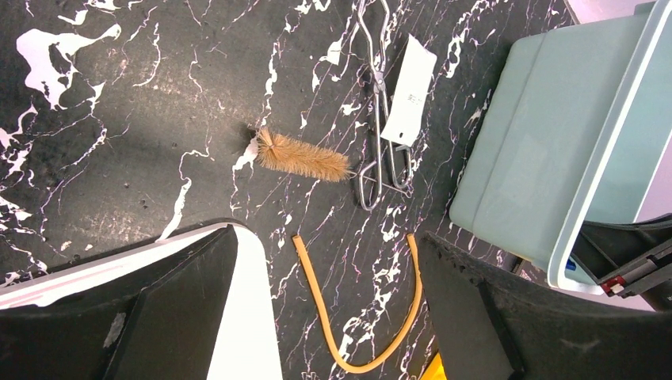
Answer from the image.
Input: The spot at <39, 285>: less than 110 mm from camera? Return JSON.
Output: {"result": false}
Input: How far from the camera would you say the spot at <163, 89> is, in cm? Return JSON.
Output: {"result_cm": 21.4}
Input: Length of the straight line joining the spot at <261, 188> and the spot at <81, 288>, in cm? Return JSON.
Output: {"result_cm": 13.3}
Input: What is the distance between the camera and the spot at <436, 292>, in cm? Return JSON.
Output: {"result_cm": 12.1}
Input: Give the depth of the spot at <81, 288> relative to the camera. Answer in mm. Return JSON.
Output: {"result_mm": 205}
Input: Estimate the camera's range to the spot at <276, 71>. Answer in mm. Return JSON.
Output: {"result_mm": 255}
